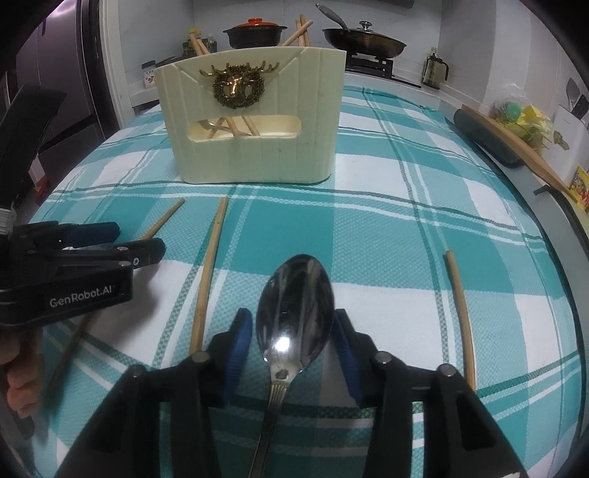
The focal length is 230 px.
Prompt: Tell me the distance from the viewpoint to the cream holder at (254, 121). In inches, please.
Response: 6.2in.

Prompt: Which is closest to the camera between the surface at (332, 61) and the tabletop at (423, 228)?
Response: The surface at (332, 61).

Prompt: Checking: how far is the surface at (217, 271) from my camera right now (inches)?
Response: 5.6in.

